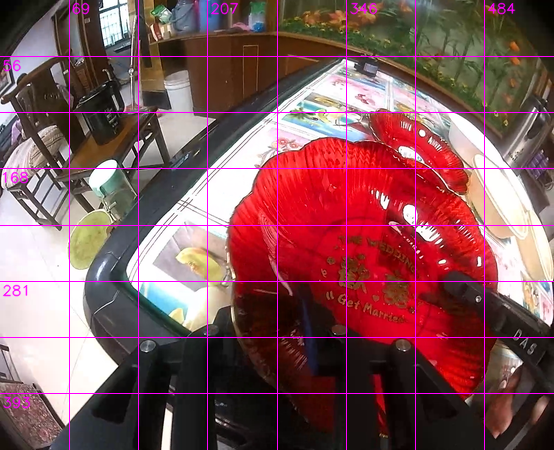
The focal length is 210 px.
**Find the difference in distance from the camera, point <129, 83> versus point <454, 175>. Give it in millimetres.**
1816

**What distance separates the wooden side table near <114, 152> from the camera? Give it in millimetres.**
575

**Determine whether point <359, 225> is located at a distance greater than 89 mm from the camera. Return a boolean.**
True

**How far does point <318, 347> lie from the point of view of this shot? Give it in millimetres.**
72

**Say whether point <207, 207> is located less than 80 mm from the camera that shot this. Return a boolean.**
False

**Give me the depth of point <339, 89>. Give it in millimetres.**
318

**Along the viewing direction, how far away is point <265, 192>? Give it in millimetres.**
124

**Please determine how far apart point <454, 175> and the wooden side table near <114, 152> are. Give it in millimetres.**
931

